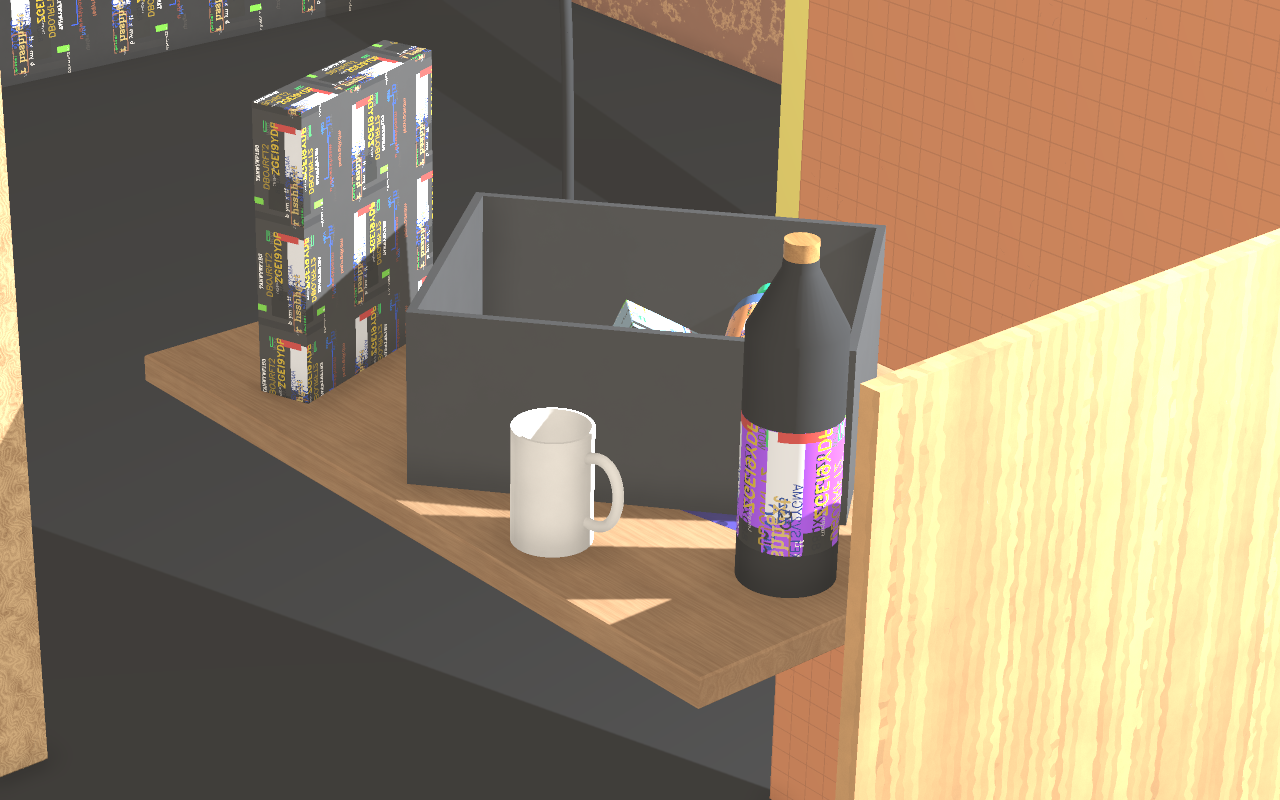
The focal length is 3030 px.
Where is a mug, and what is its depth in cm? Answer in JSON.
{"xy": [557, 483], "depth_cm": 259.9}
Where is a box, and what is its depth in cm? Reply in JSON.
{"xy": [341, 216], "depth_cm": 287.3}
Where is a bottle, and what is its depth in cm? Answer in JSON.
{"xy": [792, 430], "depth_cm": 250.7}
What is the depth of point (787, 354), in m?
2.479
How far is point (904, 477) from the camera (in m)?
2.229
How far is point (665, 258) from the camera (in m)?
2.935
